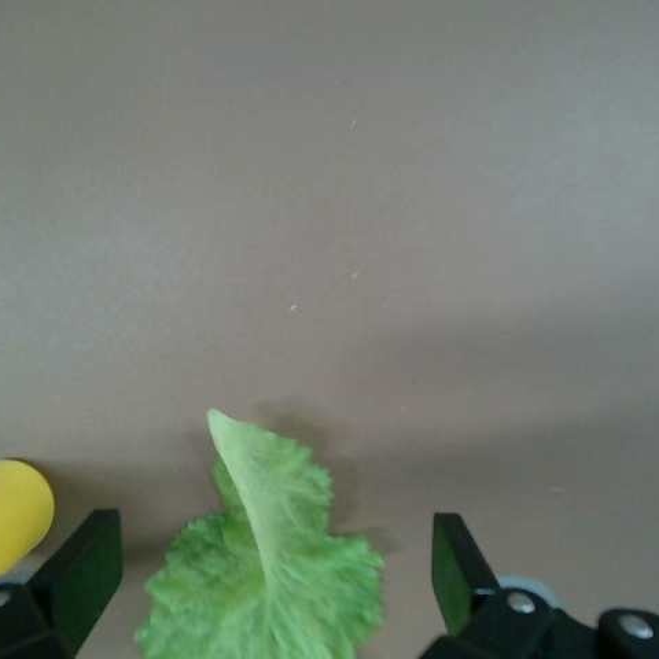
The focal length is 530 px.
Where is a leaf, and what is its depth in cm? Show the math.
Pixel: (256, 582)
Edges: (179, 534), (379, 606)
Size in the image = sqrt((379 - 179)**2 + (606 - 534)**2) = 213 px
True size ~ 10.6 cm
Distance from the camera = focal length * true size / size in the image = 530 * 10.6 / 213 = 26.4 cm
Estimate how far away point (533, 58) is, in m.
0.255
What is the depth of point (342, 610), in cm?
26.0
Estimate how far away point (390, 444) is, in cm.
26.4
